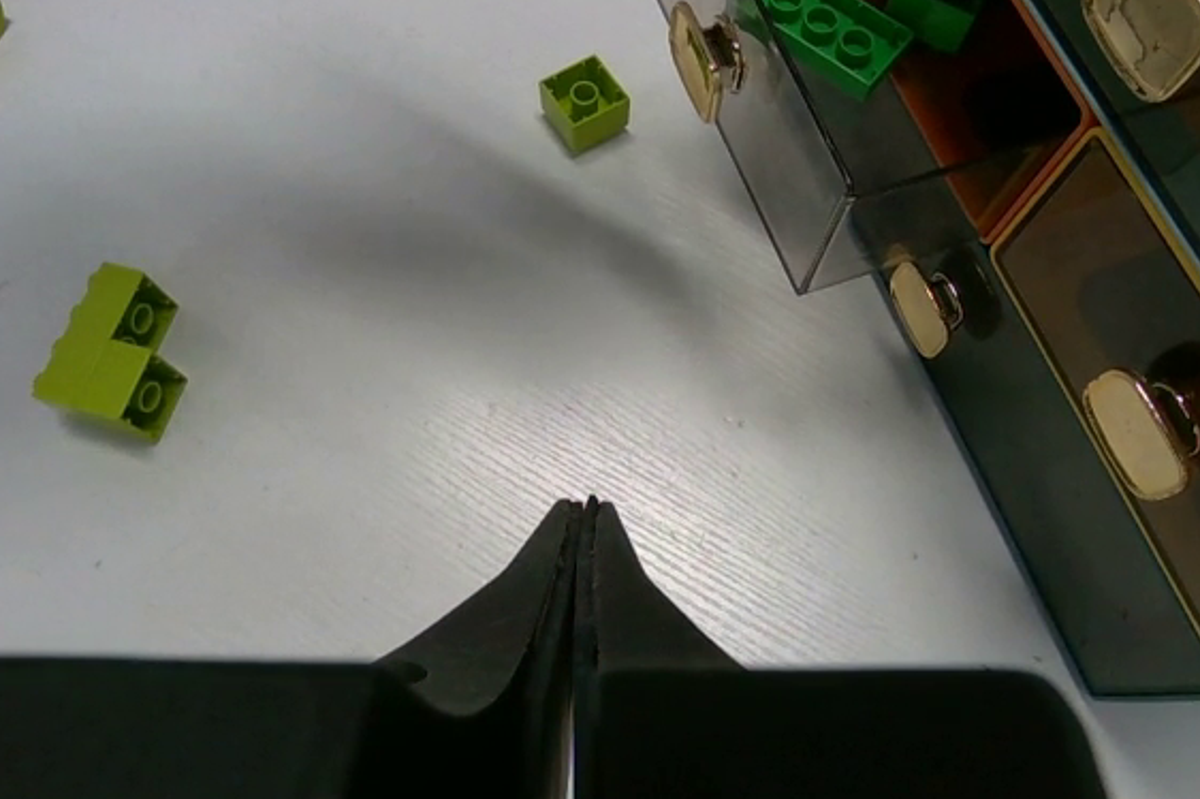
(1) Is the breadth of the small green lego near (583,101) smaller than 0.02m? Reply YES or NO.
Solution: NO
(2) How far apart are the small green lego near (583,101) and the drawer near (1196,447) in real space, point to point (meters)? Tell me briefly.
Solution: ~0.288m
(3) Quick one: the drawer near (1196,447) or the small green lego near (583,101), which is farther out from the camera? Tell me briefly.
Solution: Farther: the small green lego
